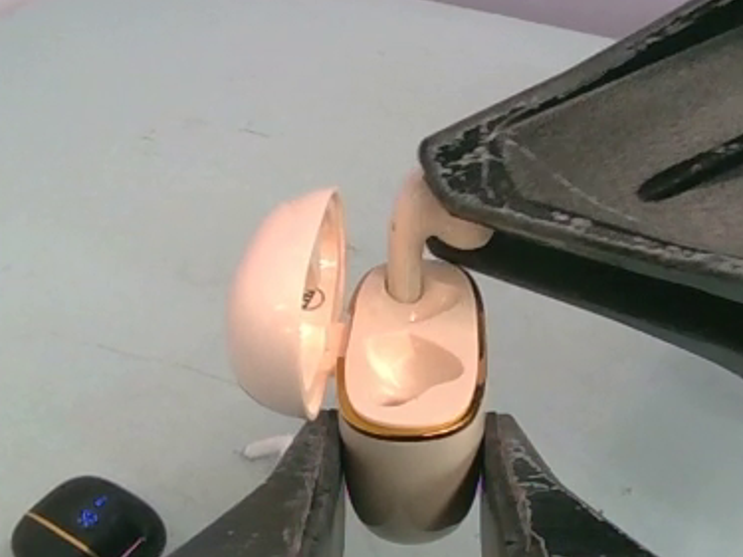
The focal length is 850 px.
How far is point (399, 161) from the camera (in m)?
0.536
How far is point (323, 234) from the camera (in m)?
0.130
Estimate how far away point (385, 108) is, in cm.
58.9
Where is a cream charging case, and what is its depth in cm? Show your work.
Position in the image: (403, 351)
Edge pixels: (261, 227), (474, 464)
Size in pixels = sqrt((474 - 261)**2 + (464 - 227)**2) = 319 px
Physical size ~ 4.7 cm
Depth = focal length * physical size / size in pixels = 850 * 4.7 / 319 = 12.5 cm
